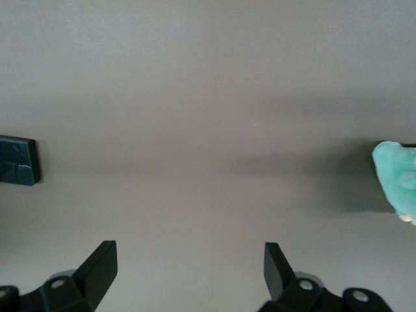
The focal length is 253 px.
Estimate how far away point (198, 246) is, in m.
0.480
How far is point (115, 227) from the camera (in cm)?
47.9
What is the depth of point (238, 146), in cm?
40.2
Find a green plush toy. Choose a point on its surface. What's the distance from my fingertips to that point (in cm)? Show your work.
Where the fingertips would meet: pixel (192, 248), depth ≈ 16.4 cm
Green plush toy: pixel (396, 179), depth ≈ 33.3 cm
Forward = object depth − fingertip depth = 33.3 − 16.4 = 16.9 cm
Right of the fingertips ≈ 26.1 cm
Down from the fingertips ≈ -3.0 cm
Total distance = √(forward² + right² + down²) = √(16.9² + 26.1² + (-3.0)²) = 31.2 cm
